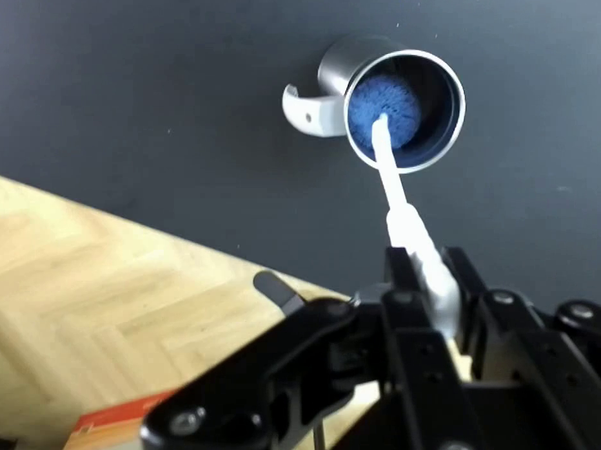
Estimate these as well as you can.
Is it the case that the surface at (557, 221) lies farther from the camera than the surface at (85, 45)?
[1] No
[2] Yes
[2] Yes

What's the distance to the surface at (184, 257) from the camera position?
[1] 255 centimeters
[2] 452 centimeters
[3] 144 centimeters
[3] 144 centimeters

Camera distance of the surface at (141, 51)?
[1] 23 centimeters
[2] 52 centimeters
[3] 35 centimeters
[4] 15 centimeters
[2] 52 centimeters

Checking: how far is the surface at (532, 262) from my camera right now?
[1] 32 centimeters
[2] 244 centimeters
[3] 63 centimeters
[4] 125 centimeters
[3] 63 centimeters

